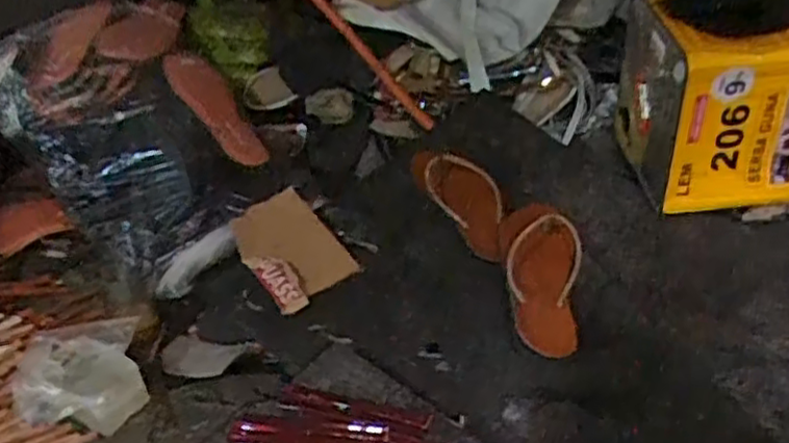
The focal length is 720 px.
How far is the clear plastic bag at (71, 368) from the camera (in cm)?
75.1
